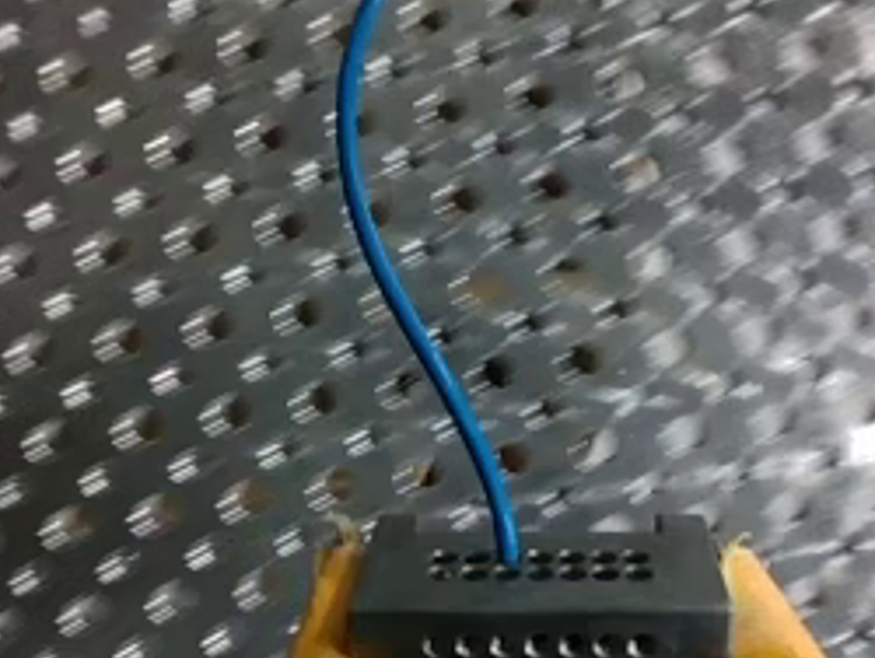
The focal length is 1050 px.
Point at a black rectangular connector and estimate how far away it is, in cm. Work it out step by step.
Position in the image: (603, 617)
Endpoints: (354, 607), (725, 602)
Apparent span = sqrt((725 - 354)**2 + (607 - 602)**2) = 371 px
Physical span ~ 4.0 cm
Depth = focal length * physical span / apparent span = 1050 * 4.0 / 371 = 11.3 cm
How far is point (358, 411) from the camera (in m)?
0.234
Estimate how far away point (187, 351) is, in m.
0.234
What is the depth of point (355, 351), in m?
0.234
